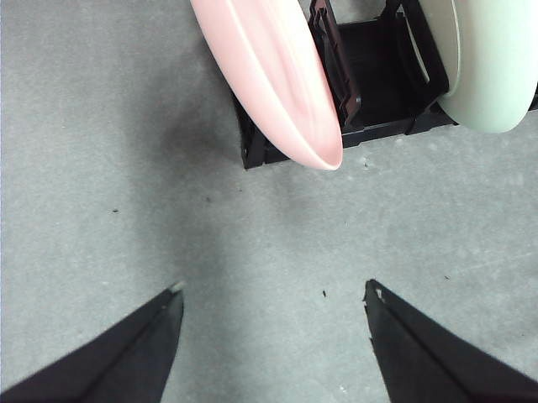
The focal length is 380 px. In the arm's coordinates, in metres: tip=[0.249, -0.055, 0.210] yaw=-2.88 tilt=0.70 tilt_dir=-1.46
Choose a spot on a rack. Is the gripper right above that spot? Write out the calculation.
Rack: at (374, 75)
Spot straight below the gripper: (246, 317)
Offset right in the picture ~ 0.117 m
Offset up in the picture ~ 0.221 m
Picture right, in the arm's axes = (cos(yaw), sin(yaw)) = (cos(-2.88), sin(-2.88)) = (-0.966, -0.259)
Picture up, in the arm's axes = (-sin(yaw), cos(yaw)) = (0.259, -0.966)
Move = offset right * picture right + offset up * picture up = 0.117 * (-0.966, -0.259) + 0.221 * (0.259, -0.966) = (-0.056, -0.244) m
Goal = tip + move = (0.249, -0.055) + (-0.056, -0.244) = (0.193, -0.299) m
Distance to move = sqrt((-0.056)**2 + (-0.244)**2) = 0.250 m
Lined up (within 0.02 m)? 0.250 >= 0.02, so no
